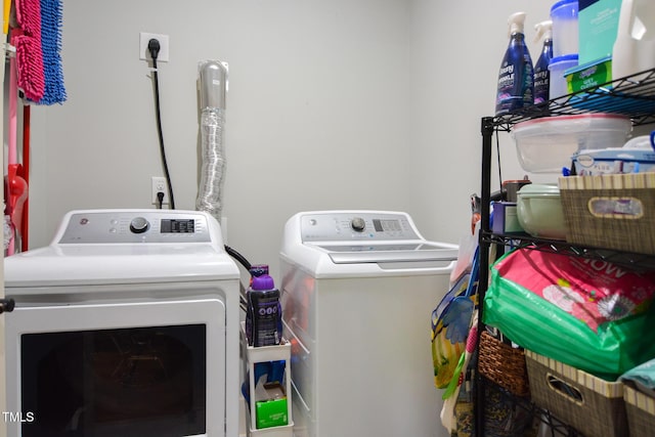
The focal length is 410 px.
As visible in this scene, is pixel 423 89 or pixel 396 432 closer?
pixel 396 432

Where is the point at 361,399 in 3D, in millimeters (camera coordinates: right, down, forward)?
(109, 573, 1310)

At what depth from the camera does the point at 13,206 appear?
1379 millimetres

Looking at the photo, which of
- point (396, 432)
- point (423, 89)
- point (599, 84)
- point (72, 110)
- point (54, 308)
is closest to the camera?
point (599, 84)

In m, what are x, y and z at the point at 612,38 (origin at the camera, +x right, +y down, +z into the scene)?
(0.57, -0.36, 0.83)

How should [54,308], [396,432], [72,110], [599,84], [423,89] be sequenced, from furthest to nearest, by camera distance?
[423,89], [72,110], [396,432], [54,308], [599,84]

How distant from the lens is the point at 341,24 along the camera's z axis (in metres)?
2.21

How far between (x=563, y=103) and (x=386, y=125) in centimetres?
141

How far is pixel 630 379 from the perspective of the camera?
71cm

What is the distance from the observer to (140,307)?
1.09m

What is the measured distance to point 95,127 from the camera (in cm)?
186

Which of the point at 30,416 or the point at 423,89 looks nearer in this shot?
the point at 30,416

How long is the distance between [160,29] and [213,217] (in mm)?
952

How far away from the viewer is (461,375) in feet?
3.89

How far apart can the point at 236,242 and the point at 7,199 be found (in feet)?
3.09

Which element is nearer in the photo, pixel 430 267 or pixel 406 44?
pixel 430 267

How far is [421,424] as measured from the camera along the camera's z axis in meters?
1.37

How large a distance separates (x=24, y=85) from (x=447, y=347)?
5.17 ft

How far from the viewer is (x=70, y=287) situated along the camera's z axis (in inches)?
42.1

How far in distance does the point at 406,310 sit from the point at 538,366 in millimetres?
468

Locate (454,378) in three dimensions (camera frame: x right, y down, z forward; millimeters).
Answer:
(363, 455, 1179)

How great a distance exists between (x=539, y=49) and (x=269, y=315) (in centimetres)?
133

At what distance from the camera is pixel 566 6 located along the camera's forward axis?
1.02 m
